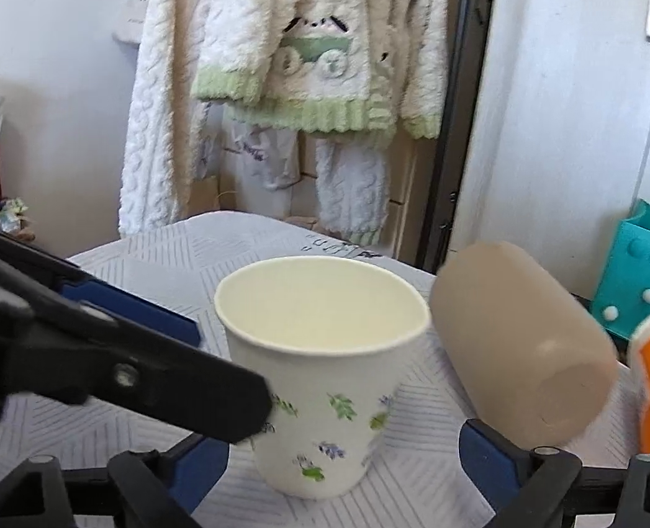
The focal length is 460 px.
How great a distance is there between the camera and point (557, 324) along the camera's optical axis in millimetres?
188

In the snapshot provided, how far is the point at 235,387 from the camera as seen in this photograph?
8.8cm

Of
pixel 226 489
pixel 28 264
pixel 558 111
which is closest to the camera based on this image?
pixel 28 264

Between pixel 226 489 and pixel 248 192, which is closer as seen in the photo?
pixel 226 489

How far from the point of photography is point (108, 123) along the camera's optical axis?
1.294 meters

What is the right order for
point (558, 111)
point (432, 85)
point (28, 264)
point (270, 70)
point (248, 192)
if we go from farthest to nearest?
point (248, 192) → point (432, 85) → point (558, 111) → point (270, 70) → point (28, 264)

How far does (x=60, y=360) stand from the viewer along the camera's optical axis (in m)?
0.067

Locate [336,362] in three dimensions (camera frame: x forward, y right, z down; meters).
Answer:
(0.131, 0.003, 0.028)

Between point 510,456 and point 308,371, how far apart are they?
6.3cm

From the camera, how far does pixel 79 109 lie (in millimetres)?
1194

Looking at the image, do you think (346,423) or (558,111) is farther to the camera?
(558,111)

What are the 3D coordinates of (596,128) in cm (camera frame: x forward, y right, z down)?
(73.4, 49.8, -27.1)

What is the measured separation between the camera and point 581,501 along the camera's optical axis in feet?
0.234

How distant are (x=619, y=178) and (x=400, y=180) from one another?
1.712 feet

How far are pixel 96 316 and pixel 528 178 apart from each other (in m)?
0.898

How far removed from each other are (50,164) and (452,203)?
1.121 m

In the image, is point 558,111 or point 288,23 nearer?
point 288,23

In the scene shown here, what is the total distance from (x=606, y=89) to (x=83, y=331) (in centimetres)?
91.0

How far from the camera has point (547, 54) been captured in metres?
0.746

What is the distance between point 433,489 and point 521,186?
79.6cm

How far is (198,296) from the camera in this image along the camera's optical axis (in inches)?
12.08

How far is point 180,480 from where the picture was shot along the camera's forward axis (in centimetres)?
9.6

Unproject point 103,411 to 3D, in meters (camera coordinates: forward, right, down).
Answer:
(0.197, -0.108, 0.068)
